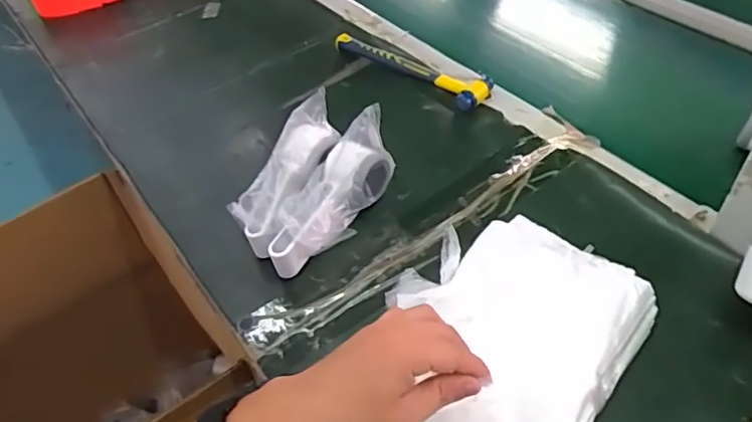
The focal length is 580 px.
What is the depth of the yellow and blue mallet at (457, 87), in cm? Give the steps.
Edges: (335, 47), (490, 96)
Real size: about 21.7 cm
Apparent size = sqrt((490 - 335)^2 + (96 - 47)^2) = 163 px
Depth = focal length * real size / apparent size = 580 * 21.7 / 163 = 77.2 cm
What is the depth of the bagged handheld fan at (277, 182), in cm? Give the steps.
Edges: (325, 88), (241, 227)
Real size: about 16.9 cm
Apparent size = sqrt((325 - 241)^2 + (227 - 88)^2) = 162 px
Depth = focal length * real size / apparent size = 580 * 16.9 / 162 = 60.5 cm
